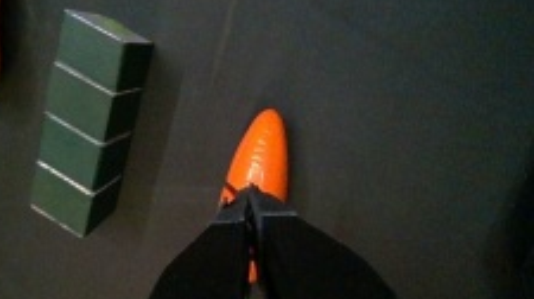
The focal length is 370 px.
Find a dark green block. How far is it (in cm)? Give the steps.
Pixel: (91, 164)
Edges: (41, 146), (121, 165)
Size in pixels = √((121 - 41)² + (165 - 146)²) = 82 px
Physical size ≈ 4.4 cm
Depth = focal length × physical size / size in pixels = 370 × 4.4 / 82 = 19.9 cm
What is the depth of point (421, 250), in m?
0.21
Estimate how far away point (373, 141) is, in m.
0.20
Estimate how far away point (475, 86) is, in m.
0.19
